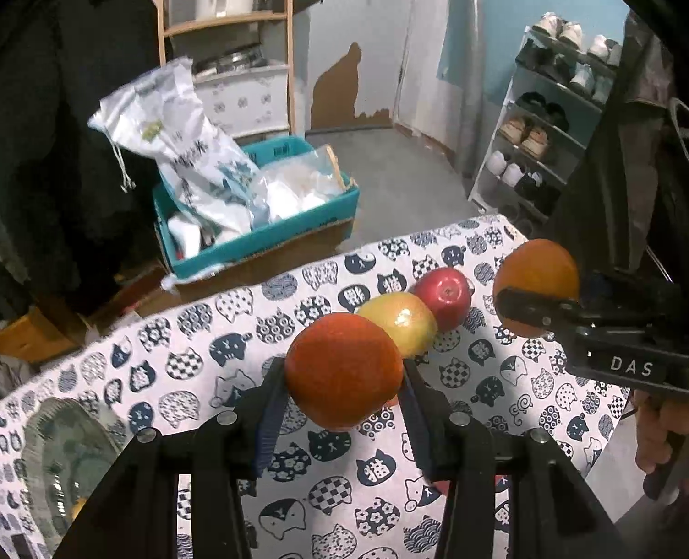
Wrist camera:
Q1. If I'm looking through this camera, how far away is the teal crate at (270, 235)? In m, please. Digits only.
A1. 0.427

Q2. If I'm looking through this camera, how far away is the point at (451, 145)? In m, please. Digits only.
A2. 1.458

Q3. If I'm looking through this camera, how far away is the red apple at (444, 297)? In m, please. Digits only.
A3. 0.285

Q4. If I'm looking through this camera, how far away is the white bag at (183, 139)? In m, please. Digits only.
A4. 0.388

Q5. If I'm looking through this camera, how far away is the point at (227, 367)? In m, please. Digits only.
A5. 0.255

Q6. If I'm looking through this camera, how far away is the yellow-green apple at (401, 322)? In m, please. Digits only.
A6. 0.255

